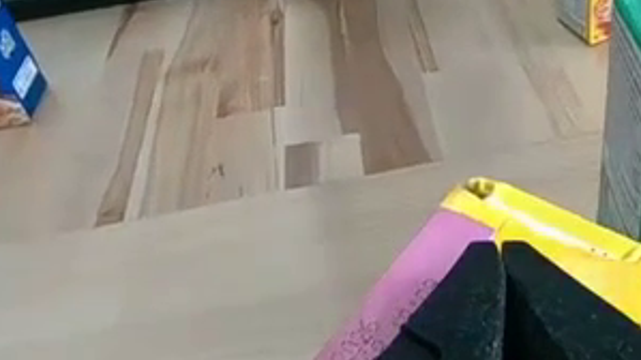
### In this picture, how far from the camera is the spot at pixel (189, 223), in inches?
12.6 inches

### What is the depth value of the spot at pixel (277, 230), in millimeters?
307 millimeters

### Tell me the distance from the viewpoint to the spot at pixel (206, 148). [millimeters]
436 millimeters

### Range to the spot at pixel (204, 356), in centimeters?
26.8 centimeters

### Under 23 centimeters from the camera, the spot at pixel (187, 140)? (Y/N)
N

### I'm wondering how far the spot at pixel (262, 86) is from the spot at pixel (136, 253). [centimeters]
18.8 centimeters

